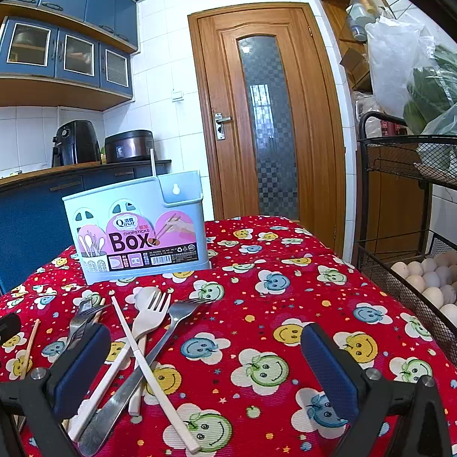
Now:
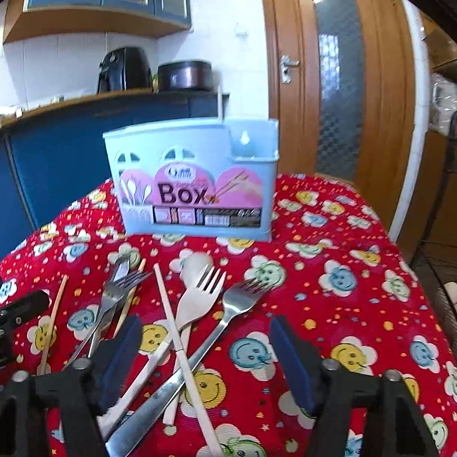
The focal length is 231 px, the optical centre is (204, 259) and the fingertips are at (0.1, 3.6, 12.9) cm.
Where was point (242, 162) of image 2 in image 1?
[173, 205]
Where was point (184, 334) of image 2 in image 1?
[140, 343]
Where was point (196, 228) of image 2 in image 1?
[145, 269]
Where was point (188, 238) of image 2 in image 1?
[139, 278]
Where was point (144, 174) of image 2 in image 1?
[97, 228]
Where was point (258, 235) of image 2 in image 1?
[197, 266]
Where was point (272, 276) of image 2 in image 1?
[213, 292]
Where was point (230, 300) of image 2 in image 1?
[176, 312]
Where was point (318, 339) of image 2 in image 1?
[260, 327]
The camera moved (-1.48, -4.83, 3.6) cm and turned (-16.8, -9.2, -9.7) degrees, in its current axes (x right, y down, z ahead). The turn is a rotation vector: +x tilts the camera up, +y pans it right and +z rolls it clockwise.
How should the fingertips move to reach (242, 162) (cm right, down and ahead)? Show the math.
In image 1: (173, 205)
Lens distortion: too large to triangulate
Depth by eye ≈ 20.5 cm
Right of the camera ≈ 3.6 cm
Down from the camera ≈ -9.3 cm
From the fingertips = (right, down, depth) − fingertips = (3.6, -9.3, 20.5) − (0.1, 3.6, 12.9) = (3.5, -12.9, 7.6) cm
Between the fingers? no
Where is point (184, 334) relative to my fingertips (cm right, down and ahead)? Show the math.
In image 1: (140, 343)
Lens distortion: small
With the camera's turn undone = (140, 343) rotated by (16.8, 9.2, 9.7) degrees = (174, 263)
Parallax in y = 263 − 334 = -71 px
Pixels from centre = 263 − 259 = 4 px
Depth = (focal length × move down − pixels from centre × move ahead) / parallax = (231 × (-4.83) − 4 × 3.6) / (-71) = (-1115.73 − 14.4) / (-71) = -1130.13 / (-71) = 15.9 cm
Right of the camera ≈ -1.5 cm
Down from the camera ≈ 5.4 cm
From the fingertips = (right, down, depth) − fingertips = (-1.5, 5.4, 15.9) − (0.1, 3.6, 12.9) = (-1.6, 1.8, 3.0) cm
Between the fingers? no
